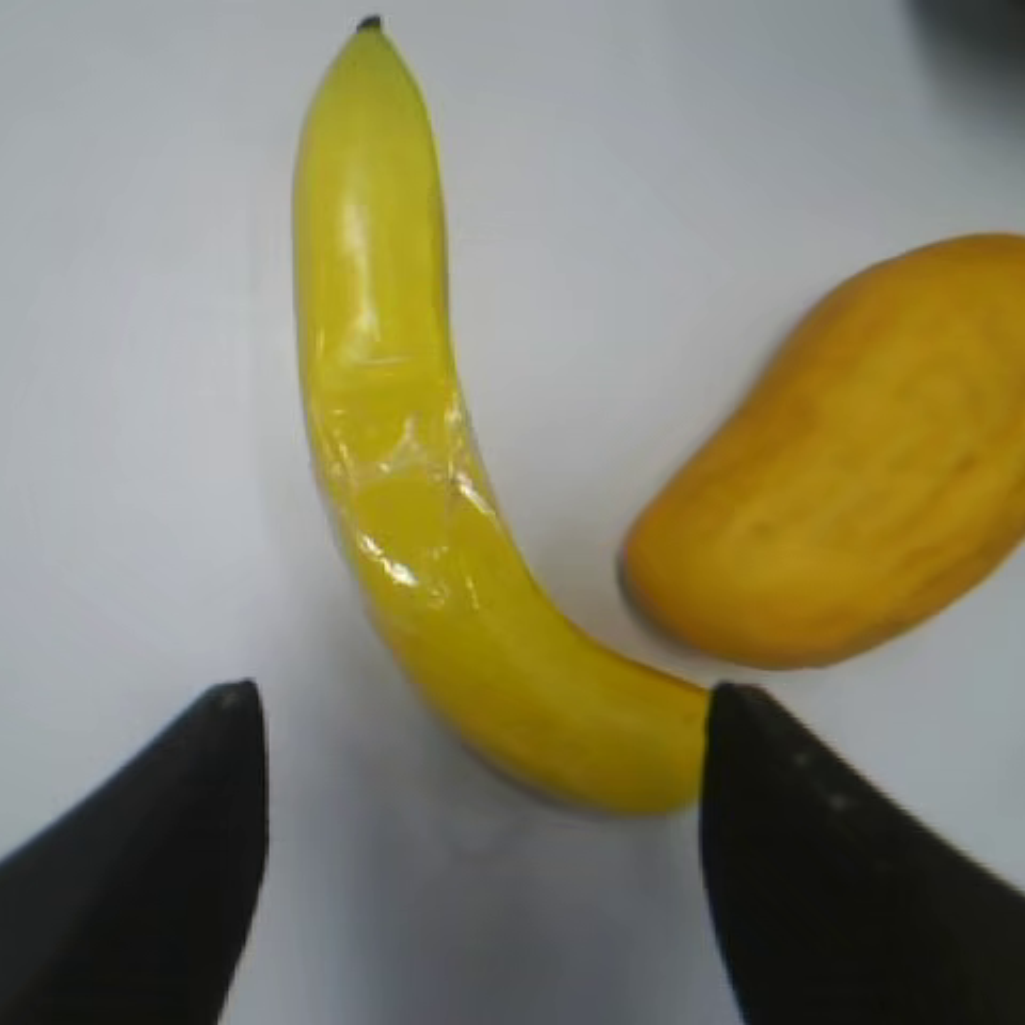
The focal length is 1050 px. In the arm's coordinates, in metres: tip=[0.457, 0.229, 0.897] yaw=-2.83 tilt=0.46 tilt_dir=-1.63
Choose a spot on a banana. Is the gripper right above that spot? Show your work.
Banana: pixel (445, 560)
Spot straight below the gripper: (380, 648)
Gap right in the picture ≈ 0.013 m
Gap up in the picture ≈ 0.020 m
Picture right, in the arm's axes = (cos(yaw), sin(yaw)) = (cos(-2.83), sin(-2.83)) = (-0.952, -0.307)
Picture up, in the arm's axes = (-sin(yaw), cos(yaw)) = (0.307, -0.952)
Move = gap right × picture right + gap up × picture up = 0.013 × (-0.952, -0.307) + 0.020 × (0.307, -0.952) = (-0.006, -0.023) m
Target = tip + move = (0.457, 0.229) + (-0.006, -0.023) = (0.451, 0.206) m
Distance to move = √((-0.006)² + (-0.023)²) = 0.024 m
Lined up (within 0.02 m)? 0.024 ≥ 0.02, so no
